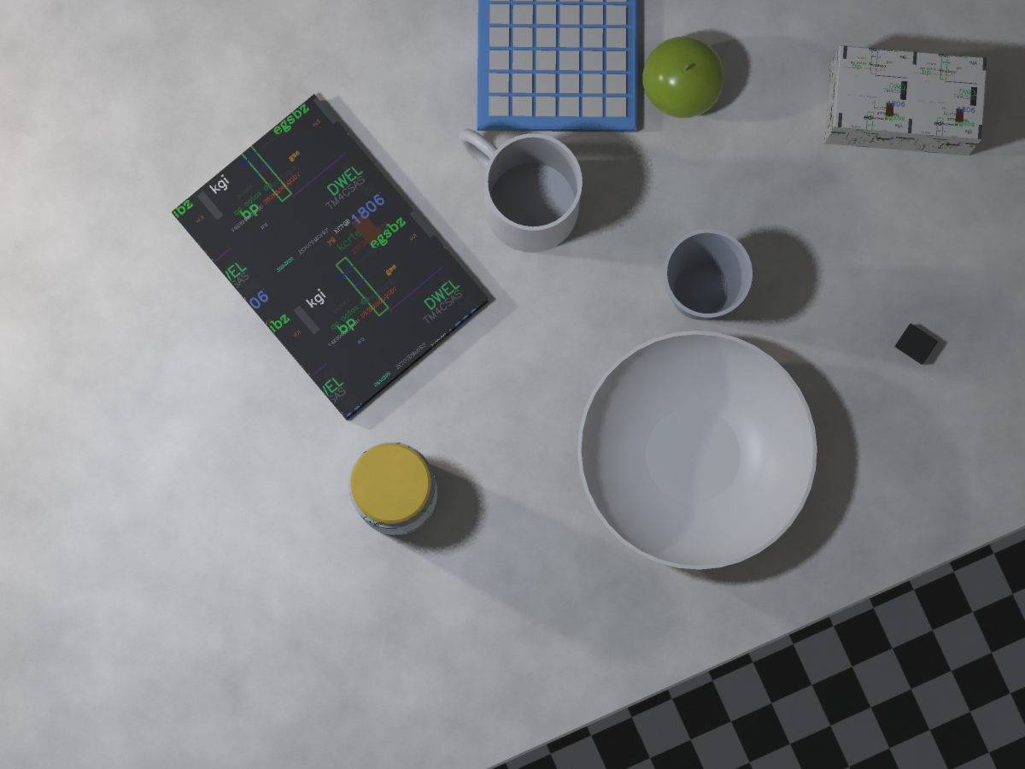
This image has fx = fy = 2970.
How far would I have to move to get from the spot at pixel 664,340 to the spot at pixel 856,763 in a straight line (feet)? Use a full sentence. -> The estimated distance from the spot at pixel 856,763 to the spot at pixel 664,340 is 3.6 ft.
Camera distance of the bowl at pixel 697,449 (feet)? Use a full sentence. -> The camera is separated from the bowl at pixel 697,449 by 7.8 ft.
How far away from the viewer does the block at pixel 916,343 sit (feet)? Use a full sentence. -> In camera coordinates, the block at pixel 916,343 has a depth of 7.8 ft.
